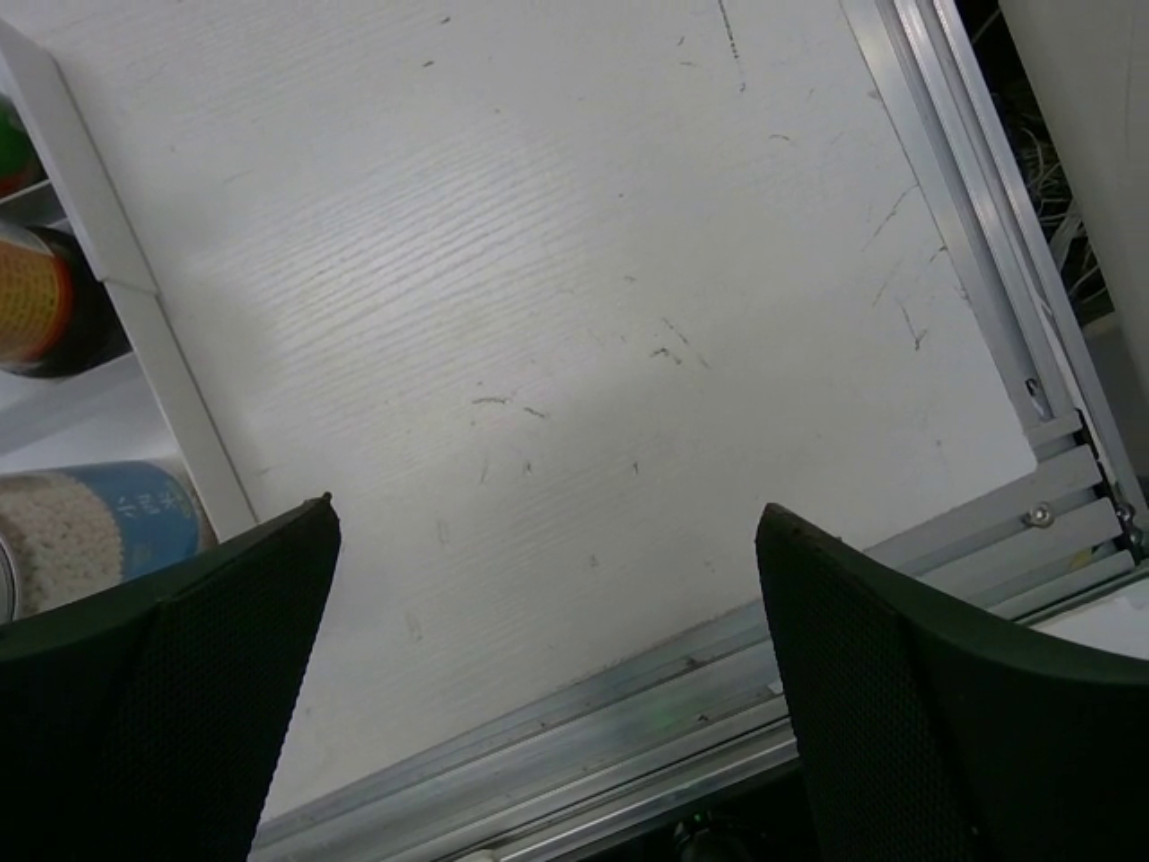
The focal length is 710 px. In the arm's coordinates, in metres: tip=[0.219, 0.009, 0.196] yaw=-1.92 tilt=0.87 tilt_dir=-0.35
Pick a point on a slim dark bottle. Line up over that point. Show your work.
Slim dark bottle: pixel (61, 327)
Where the gripper would land: (561, 469)
Error right in the picture ≈ -0.202 m
Error up in the picture ≈ 0.058 m
Picture right, in the arm's axes = (cos(yaw), sin(yaw)) = (cos(-1.92), sin(-1.92)) = (-0.342, -0.940)
Picture up, in the arm's axes = (-sin(yaw), cos(yaw)) = (0.940, -0.342)
Move = error right · picture right + error up · picture up = -0.202 · (-0.342, -0.940) + 0.058 · (0.940, -0.342) = (0.124, 0.170) m
Target = tip + move = (0.219, 0.009) + (0.124, 0.170) = (0.343, 0.179) m
Distance to move = √(0.124² + 0.170²) = 0.210 m
Lined up before the move (within 0.02 m)? 0.210 ≥ 0.02, so no
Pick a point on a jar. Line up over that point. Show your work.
Jar: pixel (90, 528)
Where the gripper would land: (561, 469)
Error right in the picture ≈ -0.153 m
Error up in the picture ≈ -0.015 m
Picture right, in the arm's axes = (cos(yaw), sin(yaw)) = (cos(-1.92), sin(-1.92)) = (-0.342, -0.940)
Picture up, in the arm's axes = (-sin(yaw), cos(yaw)) = (0.940, -0.342)
Move = error right · picture right + error up · picture up = -0.153 · (-0.342, -0.940) + (-0.015) · (0.940, -0.342) = (0.038, 0.149) m
Target = tip + move = (0.219, 0.009) + (0.038, 0.149) = (0.257, 0.158) m
Distance to move = √(0.038² + 0.149²) = 0.154 m
Lined up before the move (within 0.02 m)? 0.154 ≥ 0.02, so no
